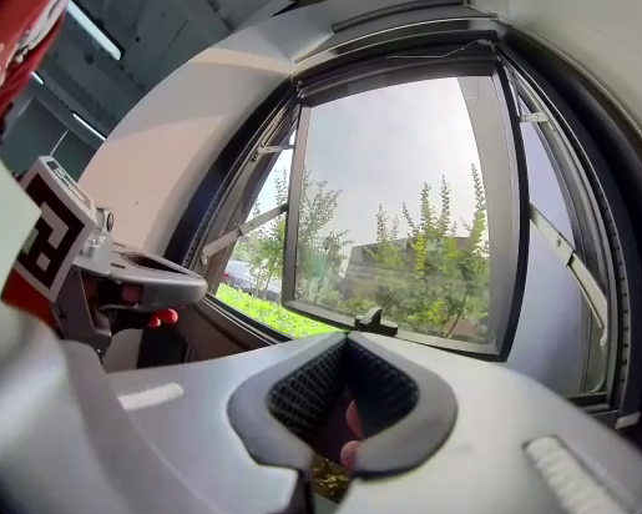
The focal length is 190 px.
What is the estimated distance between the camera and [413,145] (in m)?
0.43

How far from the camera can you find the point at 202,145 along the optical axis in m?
0.40

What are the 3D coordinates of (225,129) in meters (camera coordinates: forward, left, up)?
(0.433, 0.273, 0.341)

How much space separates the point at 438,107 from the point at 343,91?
331 millimetres

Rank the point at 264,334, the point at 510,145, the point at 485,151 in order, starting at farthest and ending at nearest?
the point at 485,151 > the point at 510,145 > the point at 264,334

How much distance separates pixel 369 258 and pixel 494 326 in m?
0.38

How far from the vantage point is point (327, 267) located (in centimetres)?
61.7

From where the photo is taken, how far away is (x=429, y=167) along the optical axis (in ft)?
1.37

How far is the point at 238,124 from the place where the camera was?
1.512ft

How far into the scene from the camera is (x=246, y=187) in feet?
1.71

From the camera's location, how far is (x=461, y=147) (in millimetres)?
364

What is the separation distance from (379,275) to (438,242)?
184 millimetres

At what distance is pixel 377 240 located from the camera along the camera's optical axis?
51.9 cm

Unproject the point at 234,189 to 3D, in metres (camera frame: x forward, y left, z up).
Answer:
(0.470, 0.231, 0.175)

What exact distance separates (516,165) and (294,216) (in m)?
0.66

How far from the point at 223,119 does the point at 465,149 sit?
0.66m

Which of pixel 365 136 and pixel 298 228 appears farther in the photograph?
pixel 298 228

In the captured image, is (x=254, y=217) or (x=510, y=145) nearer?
(x=510, y=145)

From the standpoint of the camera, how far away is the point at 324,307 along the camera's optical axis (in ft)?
2.07

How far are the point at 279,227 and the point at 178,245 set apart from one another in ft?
1.08

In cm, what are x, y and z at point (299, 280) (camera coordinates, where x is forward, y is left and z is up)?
(68.6, 7.7, -8.3)

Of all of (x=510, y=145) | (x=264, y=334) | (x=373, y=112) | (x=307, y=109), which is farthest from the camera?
(x=307, y=109)

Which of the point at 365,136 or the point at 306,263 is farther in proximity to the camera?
the point at 306,263
